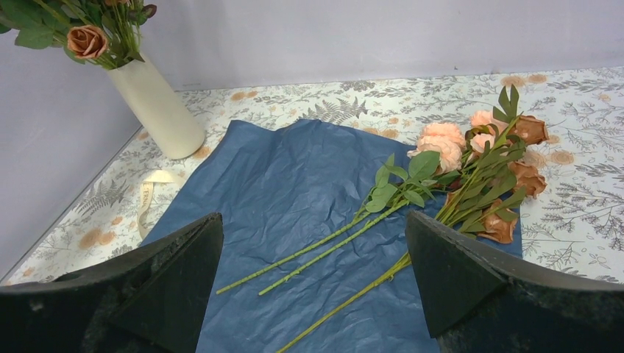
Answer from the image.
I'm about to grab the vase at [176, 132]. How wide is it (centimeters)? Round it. Maybe 9 cm.
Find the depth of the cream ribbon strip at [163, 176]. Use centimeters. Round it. Close to 65 cm.
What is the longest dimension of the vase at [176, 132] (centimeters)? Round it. Maybe 21 cm.
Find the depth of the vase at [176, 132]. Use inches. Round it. Somewhere near 25 in.
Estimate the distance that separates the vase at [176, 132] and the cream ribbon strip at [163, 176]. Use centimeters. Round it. About 10 cm.
